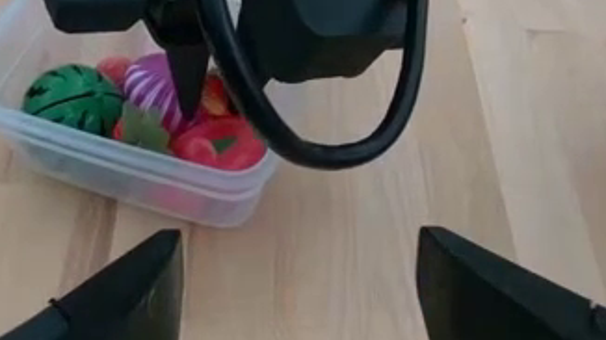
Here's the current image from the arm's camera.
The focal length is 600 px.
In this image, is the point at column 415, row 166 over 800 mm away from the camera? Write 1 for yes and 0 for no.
0
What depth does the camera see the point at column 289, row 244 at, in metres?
It's roughly 0.343 m from the lens.
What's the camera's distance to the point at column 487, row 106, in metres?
I'd estimate 0.413 m.
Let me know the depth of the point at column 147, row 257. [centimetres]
8.9 cm from the camera.
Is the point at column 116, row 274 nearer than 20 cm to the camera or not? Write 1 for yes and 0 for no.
1
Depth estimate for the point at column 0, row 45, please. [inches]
Around 11.8 in.
